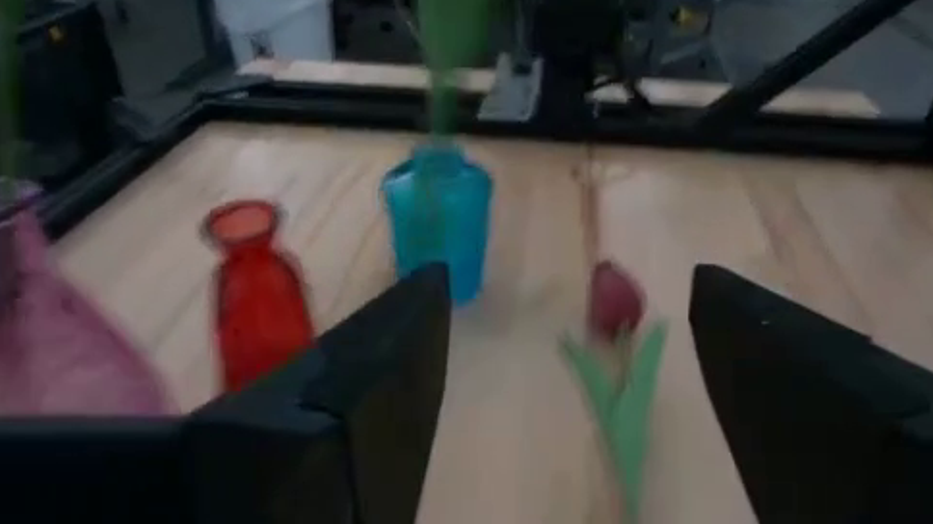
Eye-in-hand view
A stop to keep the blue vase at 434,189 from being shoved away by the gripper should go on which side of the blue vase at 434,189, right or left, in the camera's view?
left
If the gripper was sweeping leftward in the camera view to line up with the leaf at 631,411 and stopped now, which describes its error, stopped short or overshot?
overshot
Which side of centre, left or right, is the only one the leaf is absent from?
left
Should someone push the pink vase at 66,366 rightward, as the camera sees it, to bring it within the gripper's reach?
yes
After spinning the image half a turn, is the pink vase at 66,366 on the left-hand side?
no
